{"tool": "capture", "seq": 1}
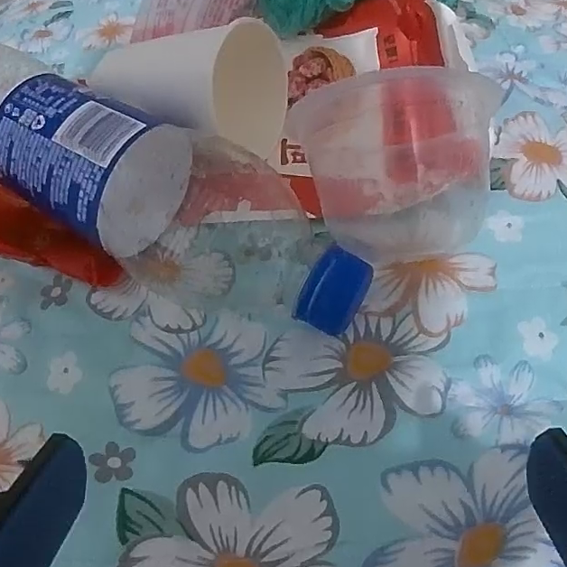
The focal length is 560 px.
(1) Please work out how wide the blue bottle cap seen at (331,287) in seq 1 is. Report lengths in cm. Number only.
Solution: 2.2
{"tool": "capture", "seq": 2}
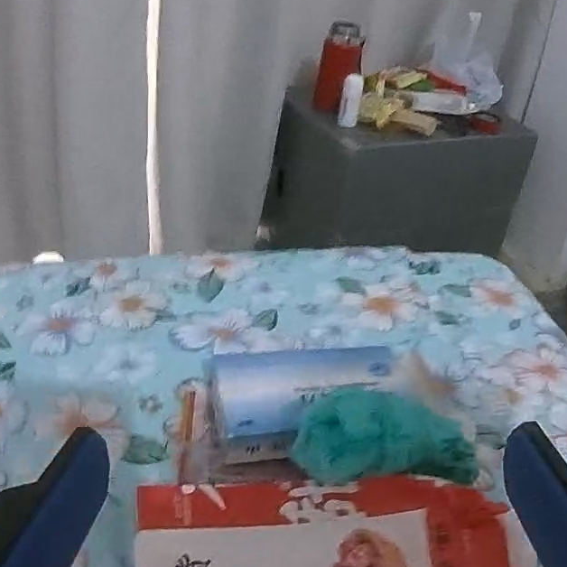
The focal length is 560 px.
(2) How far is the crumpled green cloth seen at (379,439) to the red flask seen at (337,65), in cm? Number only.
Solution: 93.6
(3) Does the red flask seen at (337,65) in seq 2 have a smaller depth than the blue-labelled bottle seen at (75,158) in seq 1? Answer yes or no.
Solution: No
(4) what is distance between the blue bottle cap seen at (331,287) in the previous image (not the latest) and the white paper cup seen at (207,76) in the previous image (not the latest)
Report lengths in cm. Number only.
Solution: 10.3
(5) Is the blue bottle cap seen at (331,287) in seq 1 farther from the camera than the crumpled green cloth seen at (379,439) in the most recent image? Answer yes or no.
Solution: No
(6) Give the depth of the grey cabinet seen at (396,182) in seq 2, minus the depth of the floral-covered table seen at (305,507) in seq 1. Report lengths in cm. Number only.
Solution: 90.4
